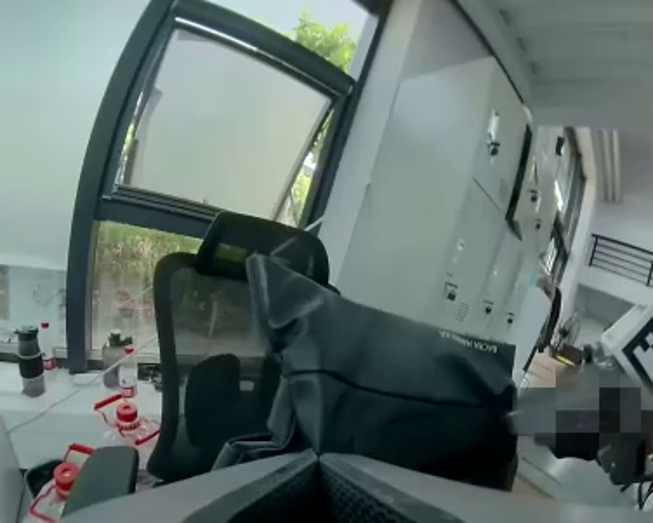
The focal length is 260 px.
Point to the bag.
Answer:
[393, 381]

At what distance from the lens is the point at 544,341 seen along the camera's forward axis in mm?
2429

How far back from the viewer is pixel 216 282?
620mm

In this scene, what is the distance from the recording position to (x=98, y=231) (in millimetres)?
806

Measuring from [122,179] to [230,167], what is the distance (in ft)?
1.61

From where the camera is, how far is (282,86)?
3.938ft

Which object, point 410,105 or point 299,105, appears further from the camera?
point 299,105

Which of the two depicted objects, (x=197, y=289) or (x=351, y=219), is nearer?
(x=197, y=289)

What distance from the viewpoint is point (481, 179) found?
2.472 ft

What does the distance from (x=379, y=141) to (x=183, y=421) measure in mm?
1167

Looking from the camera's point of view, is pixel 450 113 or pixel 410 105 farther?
pixel 410 105

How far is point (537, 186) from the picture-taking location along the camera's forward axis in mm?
934

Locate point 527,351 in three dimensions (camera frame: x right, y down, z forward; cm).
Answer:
(137.1, 53.3, 147.3)

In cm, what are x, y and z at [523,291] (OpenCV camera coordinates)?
(100.7, 10.2, 118.2)

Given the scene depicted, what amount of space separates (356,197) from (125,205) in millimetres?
882

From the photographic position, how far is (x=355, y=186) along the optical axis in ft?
3.67

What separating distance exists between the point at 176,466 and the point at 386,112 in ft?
4.61

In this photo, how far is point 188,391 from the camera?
49.5cm
